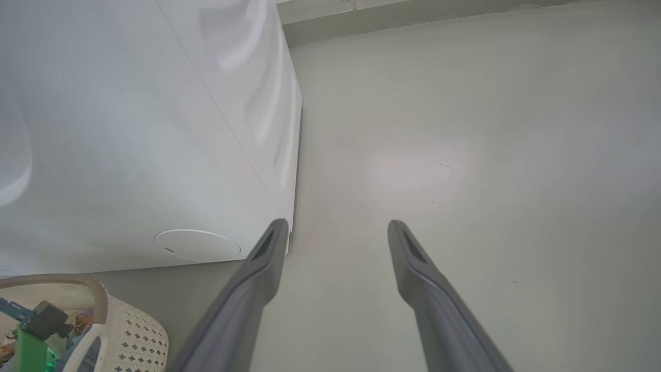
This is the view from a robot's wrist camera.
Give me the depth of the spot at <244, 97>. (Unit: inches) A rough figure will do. 12 inches from the camera.
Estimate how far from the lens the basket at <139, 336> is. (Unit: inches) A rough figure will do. 12 inches, roughly.
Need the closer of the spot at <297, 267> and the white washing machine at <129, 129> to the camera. The nearer one is the white washing machine at <129, 129>.
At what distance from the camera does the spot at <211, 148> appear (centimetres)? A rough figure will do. It's 21 centimetres away.
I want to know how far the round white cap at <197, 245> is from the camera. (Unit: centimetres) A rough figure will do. Somewhere near 35 centimetres.
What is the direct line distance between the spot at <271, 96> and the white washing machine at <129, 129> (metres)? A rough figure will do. I get 0.25 metres.
